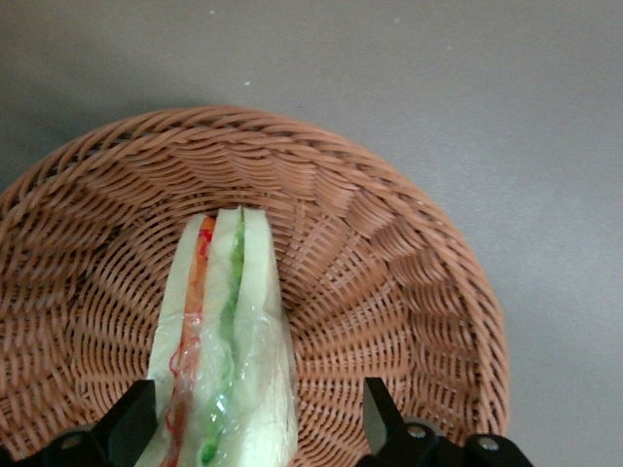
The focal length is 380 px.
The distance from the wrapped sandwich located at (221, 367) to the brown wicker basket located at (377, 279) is 4.2 in.
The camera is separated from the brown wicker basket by 8.8 in.
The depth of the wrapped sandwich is 5.9 in.
